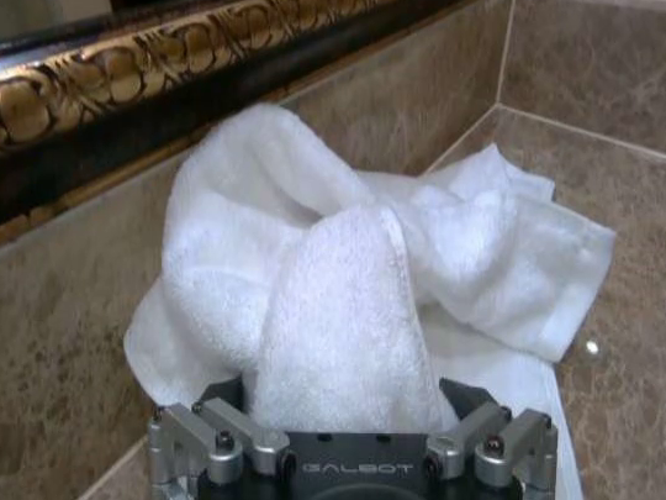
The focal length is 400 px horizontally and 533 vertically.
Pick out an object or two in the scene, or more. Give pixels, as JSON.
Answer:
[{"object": "white towel", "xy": [344, 275]}]

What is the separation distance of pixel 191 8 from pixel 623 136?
0.513 m

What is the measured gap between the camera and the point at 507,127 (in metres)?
0.519

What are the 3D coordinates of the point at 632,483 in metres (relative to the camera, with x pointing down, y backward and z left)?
(0.096, -0.220, -0.163)

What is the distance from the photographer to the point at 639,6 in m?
0.446

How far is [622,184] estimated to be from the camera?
1.412ft

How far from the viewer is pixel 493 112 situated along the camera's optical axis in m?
0.546

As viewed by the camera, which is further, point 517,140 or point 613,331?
point 517,140

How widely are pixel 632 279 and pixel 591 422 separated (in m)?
0.137

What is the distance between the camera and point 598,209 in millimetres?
399

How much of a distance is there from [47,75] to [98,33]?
0.076 feet

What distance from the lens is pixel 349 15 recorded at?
0.885 feet

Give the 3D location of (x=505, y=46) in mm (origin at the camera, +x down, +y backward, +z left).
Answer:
(-200, -529, -225)

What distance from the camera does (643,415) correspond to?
24.8cm

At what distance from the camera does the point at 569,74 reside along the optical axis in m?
0.504

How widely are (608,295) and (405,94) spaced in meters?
0.206

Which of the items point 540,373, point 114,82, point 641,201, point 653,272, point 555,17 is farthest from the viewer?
point 555,17

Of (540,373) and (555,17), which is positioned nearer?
(540,373)
